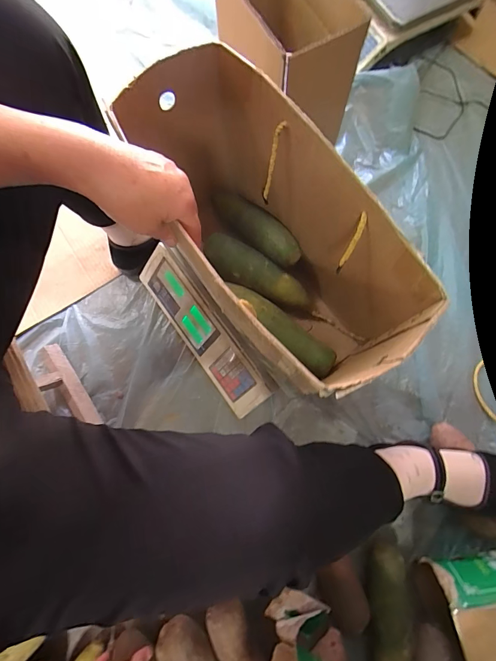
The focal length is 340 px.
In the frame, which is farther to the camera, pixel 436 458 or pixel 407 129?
pixel 407 129

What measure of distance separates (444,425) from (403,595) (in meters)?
0.265

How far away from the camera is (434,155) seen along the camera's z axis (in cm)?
75.8

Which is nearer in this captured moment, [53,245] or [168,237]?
[168,237]

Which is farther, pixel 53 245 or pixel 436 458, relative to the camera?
pixel 53 245

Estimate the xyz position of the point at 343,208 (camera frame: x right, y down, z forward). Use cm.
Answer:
(10.2, -13.0, 36.4)

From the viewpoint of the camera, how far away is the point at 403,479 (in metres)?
0.455

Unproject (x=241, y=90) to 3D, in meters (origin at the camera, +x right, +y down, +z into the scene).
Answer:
(-0.007, -0.267, 0.380)

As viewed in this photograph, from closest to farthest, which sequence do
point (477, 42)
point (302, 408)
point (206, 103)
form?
point (206, 103) → point (302, 408) → point (477, 42)

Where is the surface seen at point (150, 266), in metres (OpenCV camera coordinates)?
(-0.184, -0.120, 0.642)

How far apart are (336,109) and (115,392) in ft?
2.385

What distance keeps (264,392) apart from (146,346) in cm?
25.3

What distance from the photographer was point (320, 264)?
1.593 ft

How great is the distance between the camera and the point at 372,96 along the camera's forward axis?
0.758 metres

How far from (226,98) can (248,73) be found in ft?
0.143

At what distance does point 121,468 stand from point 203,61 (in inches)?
15.85

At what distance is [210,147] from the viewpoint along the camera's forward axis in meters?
0.469

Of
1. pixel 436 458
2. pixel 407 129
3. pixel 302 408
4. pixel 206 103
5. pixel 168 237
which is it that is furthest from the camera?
pixel 407 129

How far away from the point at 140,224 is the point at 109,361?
417 mm

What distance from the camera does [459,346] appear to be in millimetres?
652

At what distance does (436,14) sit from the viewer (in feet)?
2.455

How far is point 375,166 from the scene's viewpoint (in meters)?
0.750

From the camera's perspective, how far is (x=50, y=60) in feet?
1.035
